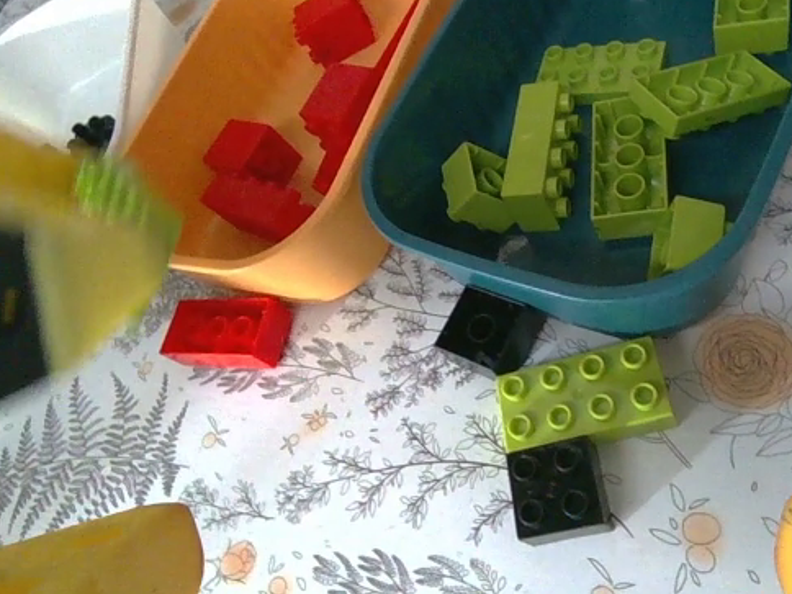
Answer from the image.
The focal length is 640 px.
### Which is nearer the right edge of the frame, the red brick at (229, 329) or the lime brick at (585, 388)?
the lime brick

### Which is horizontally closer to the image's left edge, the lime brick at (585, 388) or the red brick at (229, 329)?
the red brick

